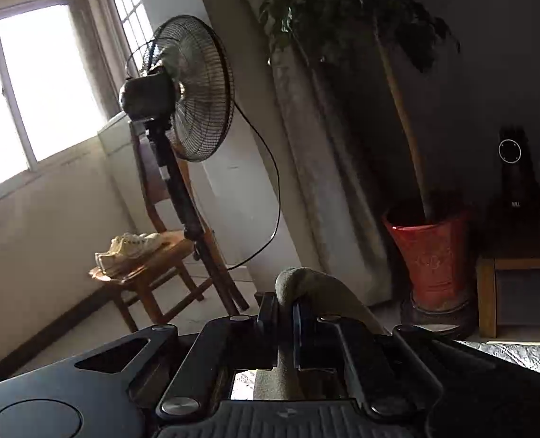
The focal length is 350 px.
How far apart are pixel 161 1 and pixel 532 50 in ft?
3.63

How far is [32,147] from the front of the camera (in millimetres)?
1755

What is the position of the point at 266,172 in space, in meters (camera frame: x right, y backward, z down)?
(-0.011, -1.031, -0.137)

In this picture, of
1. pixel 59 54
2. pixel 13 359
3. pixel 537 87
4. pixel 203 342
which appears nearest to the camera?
pixel 203 342

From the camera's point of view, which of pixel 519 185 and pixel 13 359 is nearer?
pixel 519 185

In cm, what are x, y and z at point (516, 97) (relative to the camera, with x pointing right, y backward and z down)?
(63.4, -71.4, -31.9)

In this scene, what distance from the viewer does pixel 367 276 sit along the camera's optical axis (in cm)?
107.3

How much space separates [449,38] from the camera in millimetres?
742

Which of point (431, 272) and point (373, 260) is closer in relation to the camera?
point (431, 272)

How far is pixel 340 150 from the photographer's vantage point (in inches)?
39.00

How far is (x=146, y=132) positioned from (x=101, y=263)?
1.647 ft

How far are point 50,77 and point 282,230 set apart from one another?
190.1cm

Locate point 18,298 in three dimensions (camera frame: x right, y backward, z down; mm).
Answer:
(-1414, -1580, 442)

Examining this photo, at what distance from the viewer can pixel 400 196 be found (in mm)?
1024

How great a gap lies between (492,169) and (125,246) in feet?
3.91

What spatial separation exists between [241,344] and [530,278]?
2.837ft

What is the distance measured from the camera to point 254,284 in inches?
52.48

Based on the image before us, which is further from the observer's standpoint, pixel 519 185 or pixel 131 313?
pixel 131 313

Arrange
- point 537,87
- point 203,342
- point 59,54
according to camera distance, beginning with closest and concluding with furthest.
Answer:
point 203,342
point 537,87
point 59,54

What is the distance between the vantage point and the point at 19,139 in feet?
5.52

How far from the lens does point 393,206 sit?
3.115 feet

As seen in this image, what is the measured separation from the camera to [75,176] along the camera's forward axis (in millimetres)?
1938

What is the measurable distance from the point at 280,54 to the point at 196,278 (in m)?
1.15
